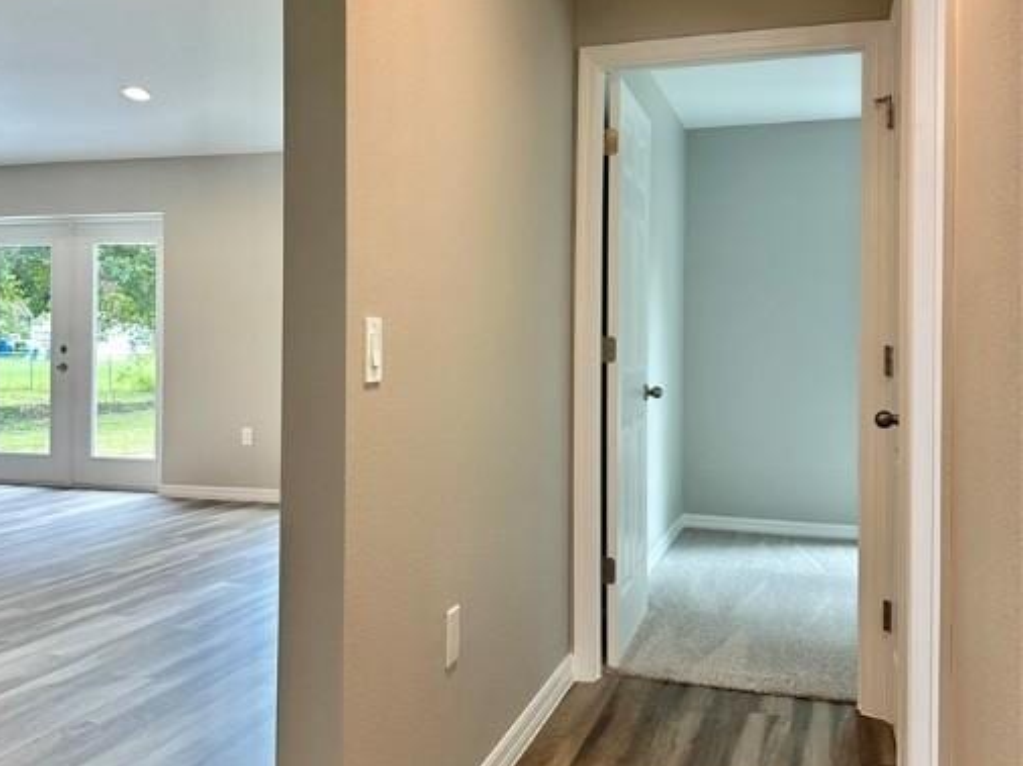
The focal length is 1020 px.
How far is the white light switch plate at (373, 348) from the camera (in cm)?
184.8
